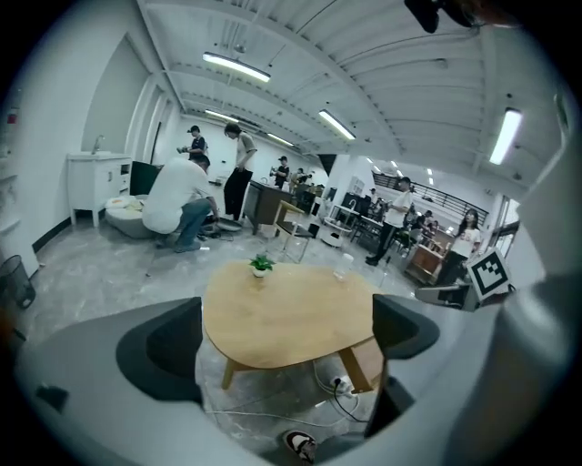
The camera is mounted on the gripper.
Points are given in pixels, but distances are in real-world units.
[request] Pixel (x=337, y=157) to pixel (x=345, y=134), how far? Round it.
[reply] My estimate is 2.2 metres.
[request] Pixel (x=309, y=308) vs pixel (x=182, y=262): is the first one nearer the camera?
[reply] yep
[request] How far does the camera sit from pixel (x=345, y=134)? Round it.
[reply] It's 2.9 metres away.
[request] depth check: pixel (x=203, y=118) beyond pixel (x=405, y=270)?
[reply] yep
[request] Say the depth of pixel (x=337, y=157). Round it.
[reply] 4.9 metres.
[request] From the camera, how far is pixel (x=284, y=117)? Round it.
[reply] Roughly 3.7 metres from the viewpoint.
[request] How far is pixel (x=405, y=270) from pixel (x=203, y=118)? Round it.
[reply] About 7.9 metres.
